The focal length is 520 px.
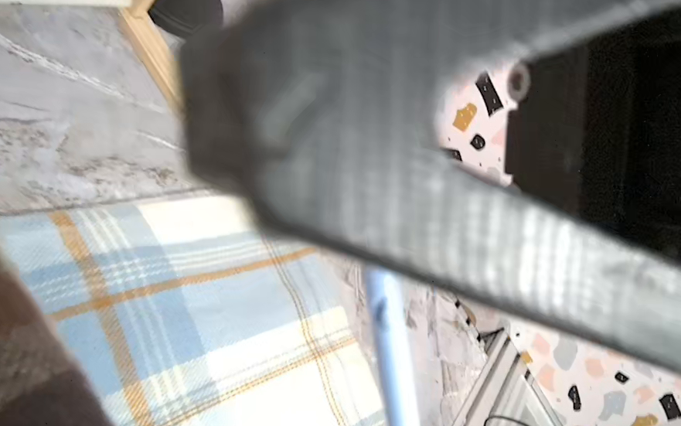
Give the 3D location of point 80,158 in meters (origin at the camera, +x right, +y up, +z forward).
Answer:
(-0.195, 0.038, 0.447)

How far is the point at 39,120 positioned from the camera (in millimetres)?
447

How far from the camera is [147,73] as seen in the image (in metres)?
0.53

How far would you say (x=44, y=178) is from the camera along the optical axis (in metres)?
0.41

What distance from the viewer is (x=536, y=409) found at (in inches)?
28.74

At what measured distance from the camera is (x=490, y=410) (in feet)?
2.16

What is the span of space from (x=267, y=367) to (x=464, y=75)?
442 millimetres

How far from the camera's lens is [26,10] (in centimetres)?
48.4

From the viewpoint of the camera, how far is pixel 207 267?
1.518ft

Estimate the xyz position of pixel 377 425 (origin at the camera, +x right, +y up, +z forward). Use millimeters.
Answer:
(41, -204, 525)

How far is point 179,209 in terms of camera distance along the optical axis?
0.47m

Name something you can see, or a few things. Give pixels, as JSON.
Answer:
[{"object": "hanger", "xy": [394, 393]}]

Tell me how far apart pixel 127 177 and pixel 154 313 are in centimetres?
11.7
